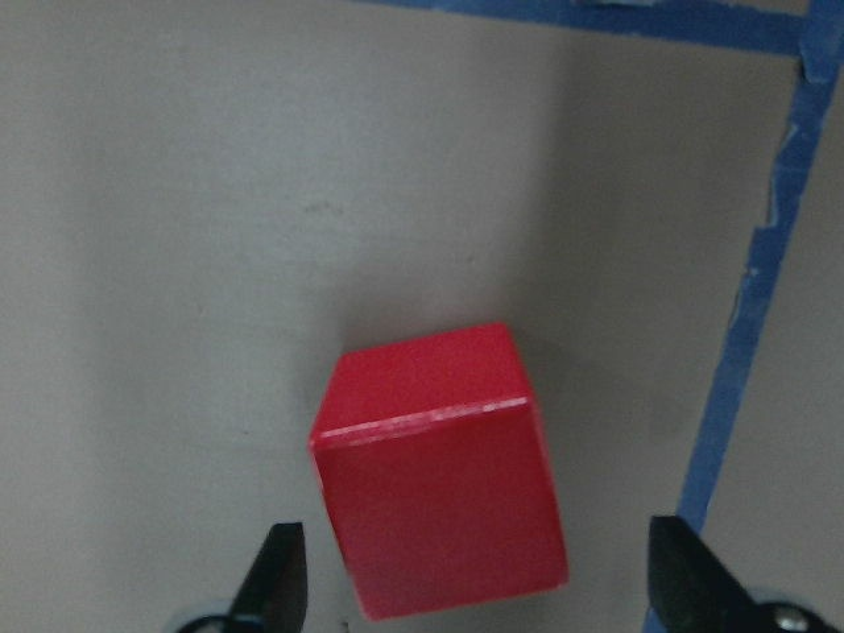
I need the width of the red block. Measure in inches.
1.9

